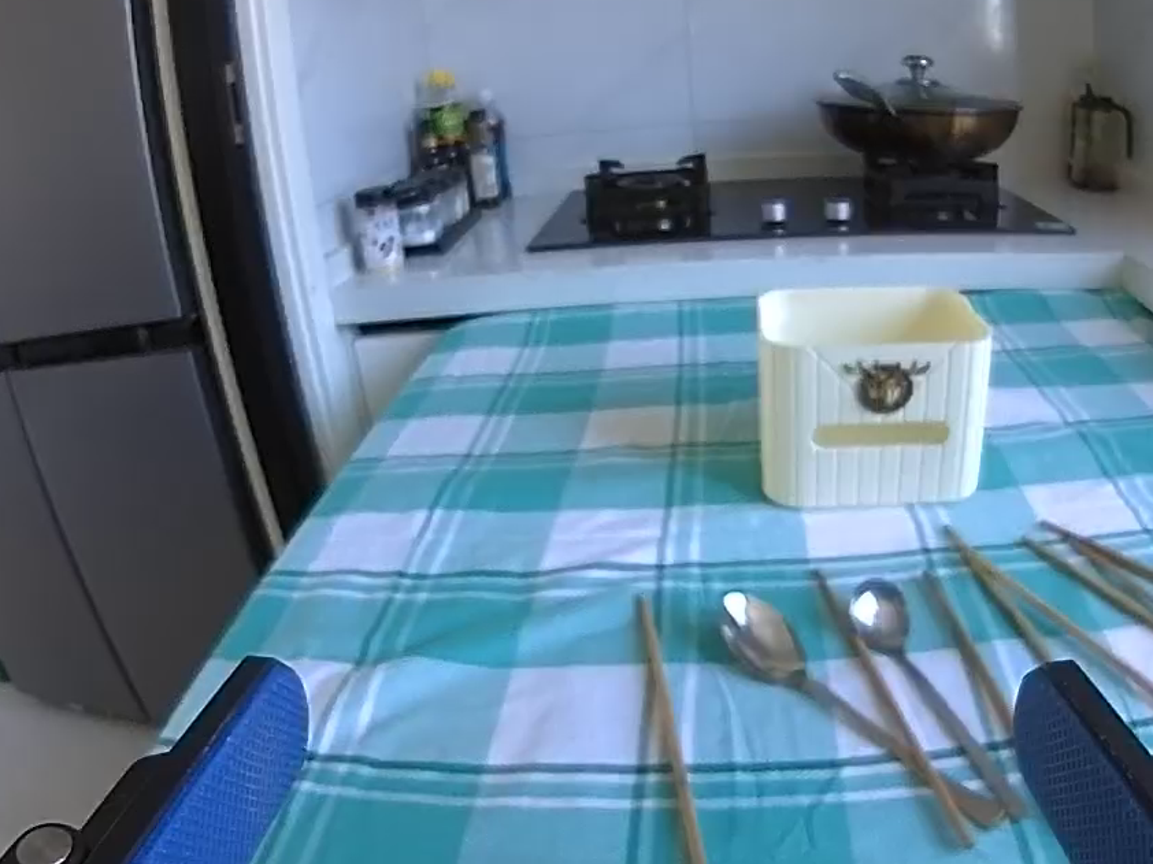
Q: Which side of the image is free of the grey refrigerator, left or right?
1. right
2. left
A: 1.
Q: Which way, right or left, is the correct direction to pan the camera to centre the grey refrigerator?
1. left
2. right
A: 1.
